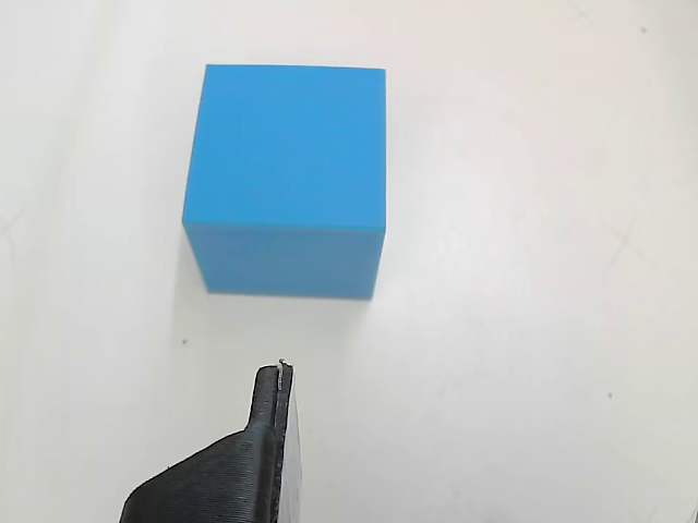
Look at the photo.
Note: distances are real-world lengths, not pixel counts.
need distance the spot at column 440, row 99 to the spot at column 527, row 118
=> Just about 0.033 m.
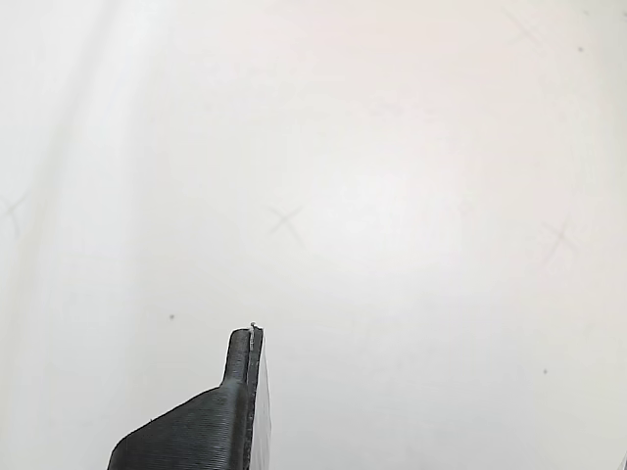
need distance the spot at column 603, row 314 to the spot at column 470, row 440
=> Just about 0.076 m.
